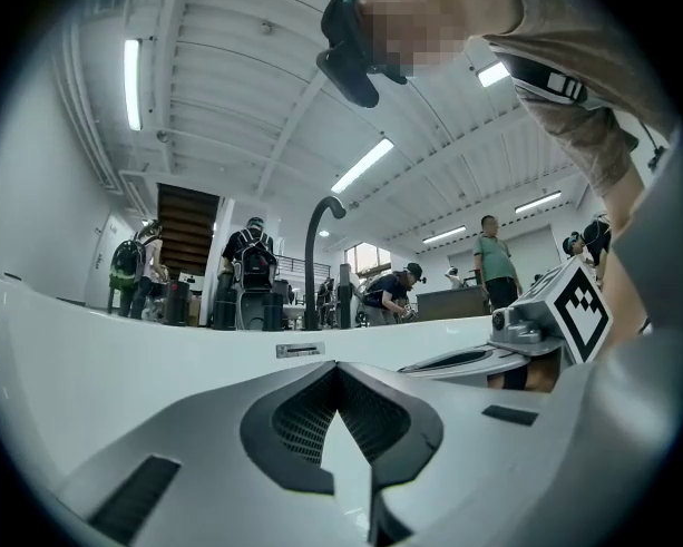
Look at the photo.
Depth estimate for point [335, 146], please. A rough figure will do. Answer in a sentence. Point [335, 146] sits 2.1 m from the camera.
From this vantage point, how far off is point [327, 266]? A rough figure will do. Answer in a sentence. From the lens, point [327, 266] is about 5.9 m away.
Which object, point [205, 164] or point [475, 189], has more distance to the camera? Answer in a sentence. Between point [205, 164] and point [475, 189], the more distant from the lens is point [475, 189].
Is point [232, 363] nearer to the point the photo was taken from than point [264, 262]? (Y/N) Y.
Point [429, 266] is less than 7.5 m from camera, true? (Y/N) Y.
